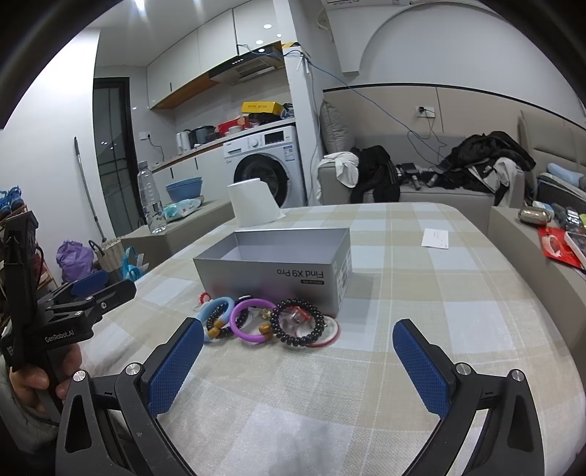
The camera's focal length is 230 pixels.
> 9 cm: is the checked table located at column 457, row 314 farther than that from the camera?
yes
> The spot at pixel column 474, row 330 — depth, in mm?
roughly 163 mm
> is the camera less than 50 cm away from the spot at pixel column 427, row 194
no
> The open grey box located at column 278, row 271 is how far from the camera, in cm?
roughly 22.6 cm
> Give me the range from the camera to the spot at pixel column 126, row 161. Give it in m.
roughly 1.713 m
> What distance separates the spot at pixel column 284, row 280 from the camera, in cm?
roughly 22.9 cm
